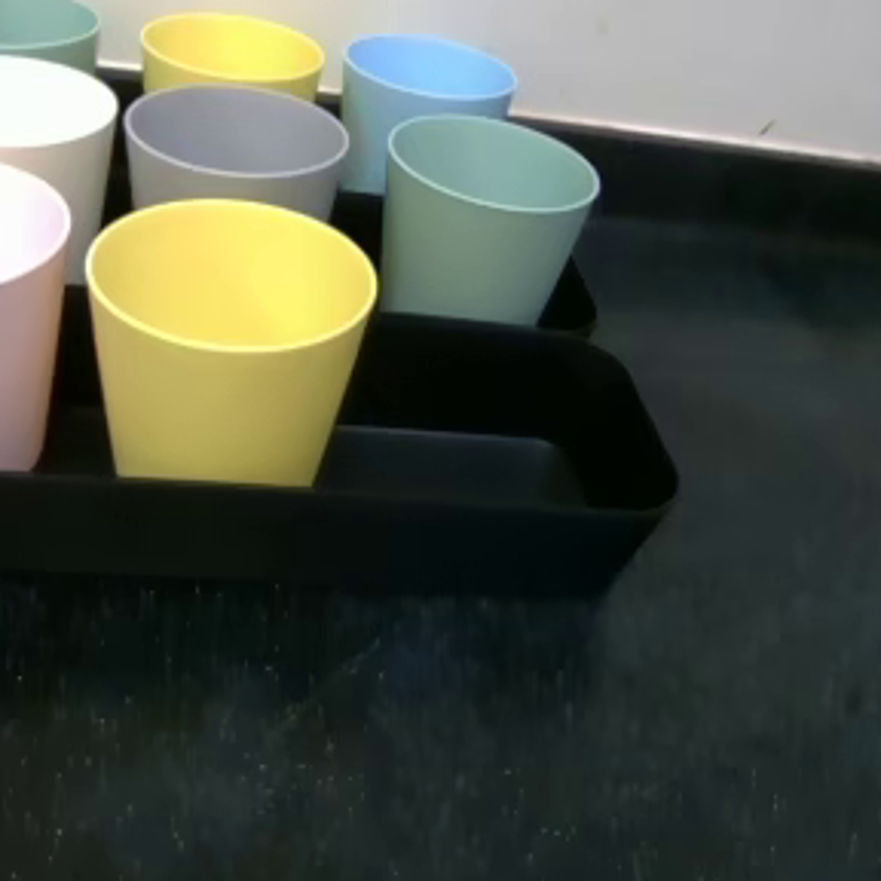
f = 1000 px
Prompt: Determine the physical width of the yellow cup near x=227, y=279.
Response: About 2.6 in.

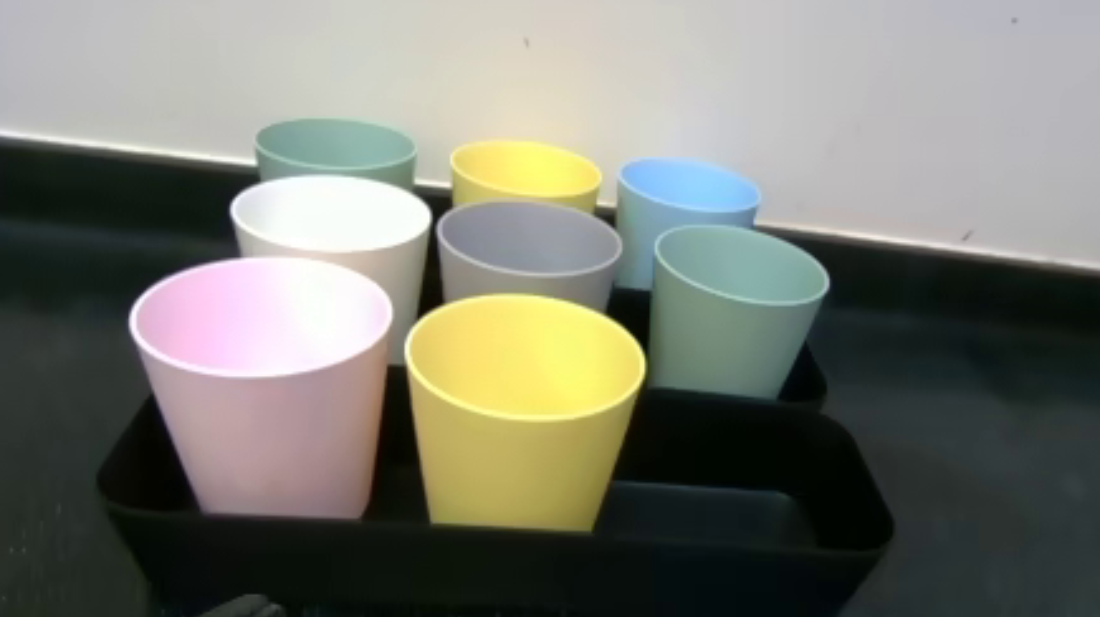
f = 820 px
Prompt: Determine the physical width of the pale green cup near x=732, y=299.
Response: About 2.5 in.

